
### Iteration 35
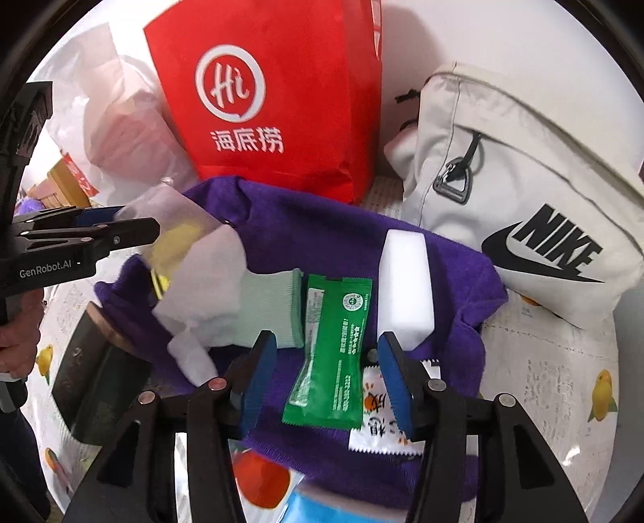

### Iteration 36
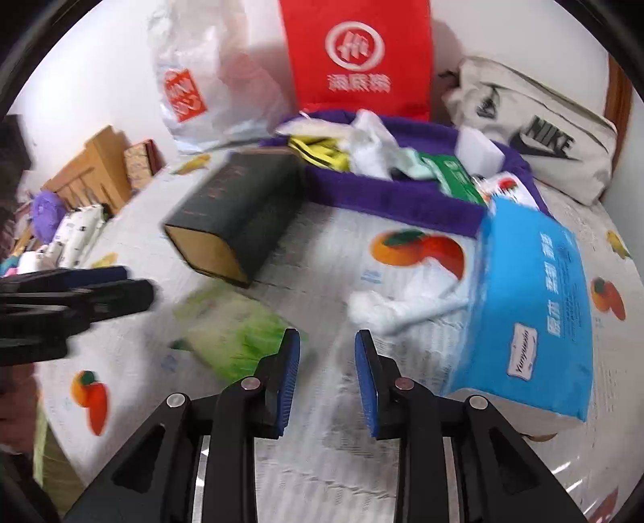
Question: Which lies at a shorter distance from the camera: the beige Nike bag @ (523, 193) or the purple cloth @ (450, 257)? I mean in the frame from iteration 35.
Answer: the beige Nike bag

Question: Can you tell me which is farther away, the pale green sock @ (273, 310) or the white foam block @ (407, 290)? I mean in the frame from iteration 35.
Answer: the pale green sock

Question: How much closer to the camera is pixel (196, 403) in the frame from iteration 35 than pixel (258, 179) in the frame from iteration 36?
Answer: 115 millimeters

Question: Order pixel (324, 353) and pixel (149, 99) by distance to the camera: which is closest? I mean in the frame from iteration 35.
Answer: pixel (324, 353)

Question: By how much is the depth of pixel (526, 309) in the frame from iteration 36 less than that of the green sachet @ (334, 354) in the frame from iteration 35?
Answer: 81 millimeters

